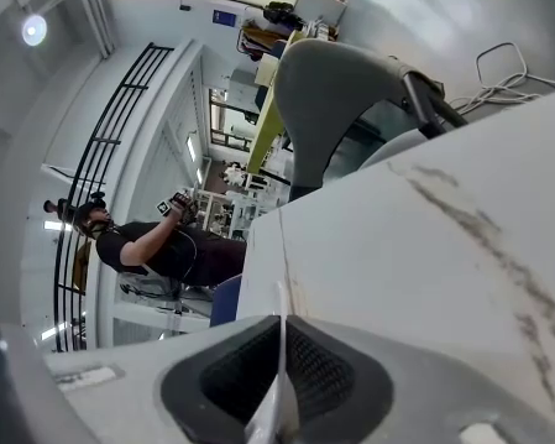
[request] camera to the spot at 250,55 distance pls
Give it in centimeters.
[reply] Around 293.2 centimeters.
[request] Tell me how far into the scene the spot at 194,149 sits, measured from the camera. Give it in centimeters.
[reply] Around 452.5 centimeters.
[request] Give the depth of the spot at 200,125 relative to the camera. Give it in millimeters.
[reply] Roughly 4693 millimeters from the viewpoint.
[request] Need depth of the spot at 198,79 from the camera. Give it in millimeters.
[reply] It's 3829 millimeters away.
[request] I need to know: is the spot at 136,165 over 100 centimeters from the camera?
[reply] Yes.
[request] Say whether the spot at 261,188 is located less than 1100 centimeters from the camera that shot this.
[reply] Yes.
